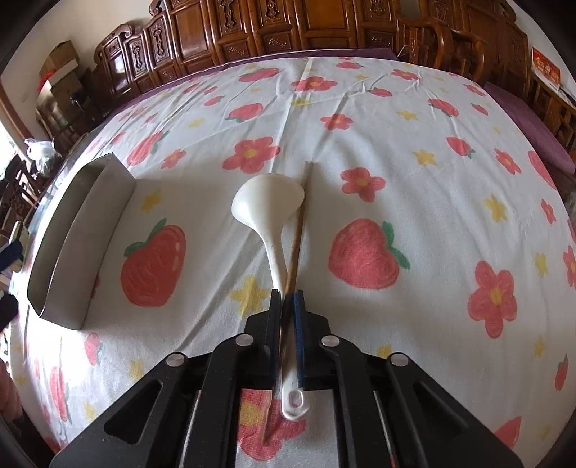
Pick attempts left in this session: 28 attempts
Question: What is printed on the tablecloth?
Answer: It has red strawberries, red flowers and small yellow flowers on a white background.

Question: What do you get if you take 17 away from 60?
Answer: 43

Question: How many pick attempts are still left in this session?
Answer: There are 28 attempts left.

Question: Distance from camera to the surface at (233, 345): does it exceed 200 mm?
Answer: No

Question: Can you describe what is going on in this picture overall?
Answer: Black gripper fingers reach over a table covered with a printed cloth, where a white spoon and a thin brown stick lie close together. A grey, open box sits at the left side of the table. Carved wooden seating lines the far side.

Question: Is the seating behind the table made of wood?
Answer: Yes, it is.

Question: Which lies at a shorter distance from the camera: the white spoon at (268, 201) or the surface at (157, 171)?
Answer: white spoon at (268, 201)

